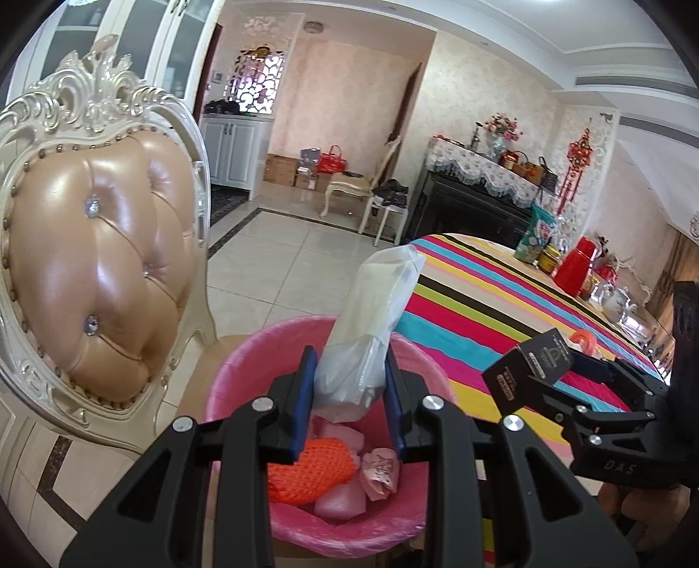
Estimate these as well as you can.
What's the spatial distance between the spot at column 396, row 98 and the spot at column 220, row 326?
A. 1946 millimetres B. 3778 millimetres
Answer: B. 3778 millimetres
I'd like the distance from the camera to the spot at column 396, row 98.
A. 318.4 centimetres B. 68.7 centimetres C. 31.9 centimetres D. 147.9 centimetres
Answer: A. 318.4 centimetres
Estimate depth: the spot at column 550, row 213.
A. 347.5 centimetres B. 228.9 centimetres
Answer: B. 228.9 centimetres
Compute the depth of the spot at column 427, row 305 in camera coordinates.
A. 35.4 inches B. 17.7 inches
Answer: B. 17.7 inches
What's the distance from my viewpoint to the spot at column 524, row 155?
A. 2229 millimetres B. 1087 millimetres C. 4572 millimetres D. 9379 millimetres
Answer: A. 2229 millimetres
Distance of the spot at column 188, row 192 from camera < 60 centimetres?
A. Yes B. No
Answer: A. Yes
